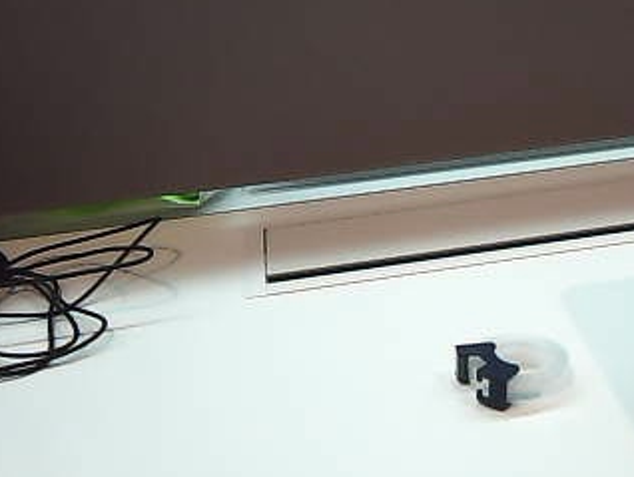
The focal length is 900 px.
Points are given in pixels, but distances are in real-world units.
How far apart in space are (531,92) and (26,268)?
378 millimetres

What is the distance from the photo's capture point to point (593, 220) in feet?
2.00

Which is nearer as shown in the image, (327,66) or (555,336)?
(555,336)

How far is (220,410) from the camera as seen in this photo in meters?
0.46

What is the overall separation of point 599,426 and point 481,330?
0.351ft

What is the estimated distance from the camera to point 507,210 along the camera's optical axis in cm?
64.7

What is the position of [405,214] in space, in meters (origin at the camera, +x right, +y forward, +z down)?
(0.065, 0.662, -0.018)

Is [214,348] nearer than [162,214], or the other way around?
[214,348]

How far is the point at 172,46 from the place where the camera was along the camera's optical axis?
0.64 meters

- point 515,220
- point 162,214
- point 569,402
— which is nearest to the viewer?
point 569,402

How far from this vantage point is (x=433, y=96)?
0.67m

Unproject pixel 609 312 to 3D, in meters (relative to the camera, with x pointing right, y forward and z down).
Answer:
(0.164, 0.492, 0.042)

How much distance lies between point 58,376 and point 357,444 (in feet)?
0.60

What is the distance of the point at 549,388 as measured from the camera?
42.8cm

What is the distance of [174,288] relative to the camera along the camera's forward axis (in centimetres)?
59.3

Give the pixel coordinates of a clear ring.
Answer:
(507, 374)

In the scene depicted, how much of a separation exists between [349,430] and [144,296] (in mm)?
211

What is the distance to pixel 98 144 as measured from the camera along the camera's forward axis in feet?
2.20
